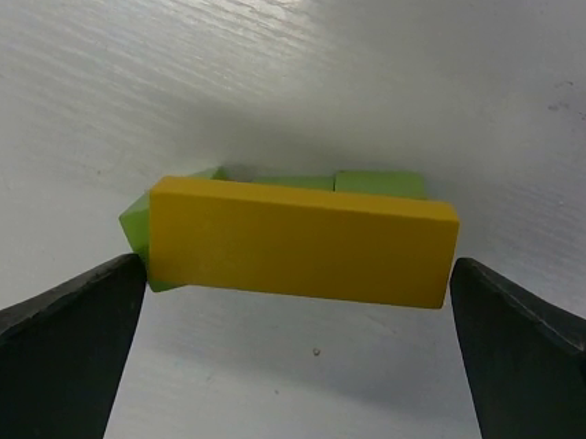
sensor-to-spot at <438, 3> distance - 143 millimeters
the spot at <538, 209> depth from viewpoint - 161 millimeters
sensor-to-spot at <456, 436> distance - 196 millimeters
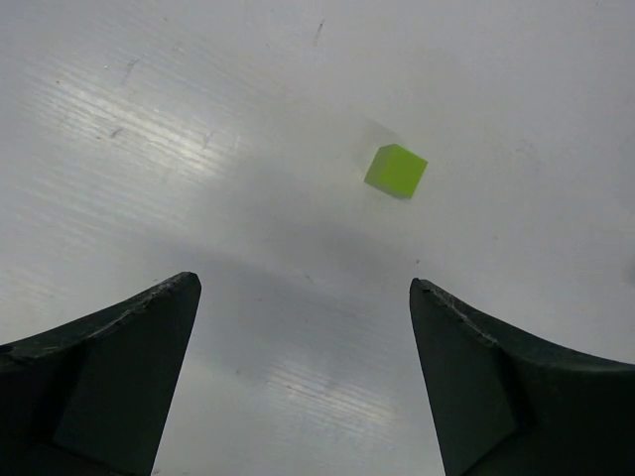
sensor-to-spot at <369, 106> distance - 250 millimeters
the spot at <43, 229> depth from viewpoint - 218 millimeters
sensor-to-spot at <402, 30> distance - 248 millimeters
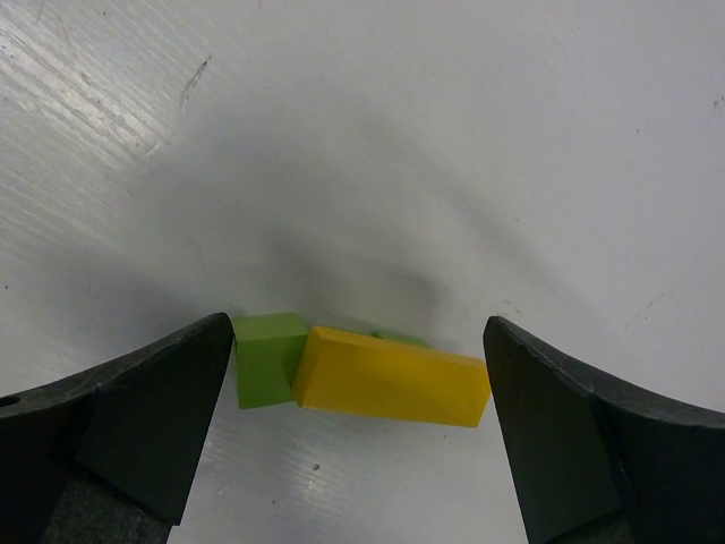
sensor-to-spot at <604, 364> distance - 252 millimeters
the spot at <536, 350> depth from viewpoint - 109 millimeters
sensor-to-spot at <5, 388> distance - 145 millimeters
